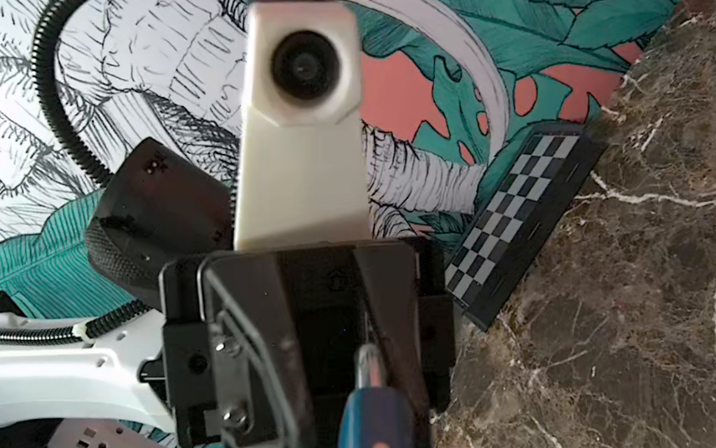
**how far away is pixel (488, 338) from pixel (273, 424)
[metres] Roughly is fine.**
The Euclidean distance from pixel (273, 424) to pixel (488, 338) measures 0.51 metres.

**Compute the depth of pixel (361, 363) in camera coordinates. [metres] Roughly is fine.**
In this image, the depth of pixel (361, 363) is roughly 0.12 metres.

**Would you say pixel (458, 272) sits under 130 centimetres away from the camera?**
Yes.

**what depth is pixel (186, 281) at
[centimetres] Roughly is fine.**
Relative to the camera, pixel (186, 281) sits at a depth of 20 centimetres.

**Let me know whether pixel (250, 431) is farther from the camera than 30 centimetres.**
No.

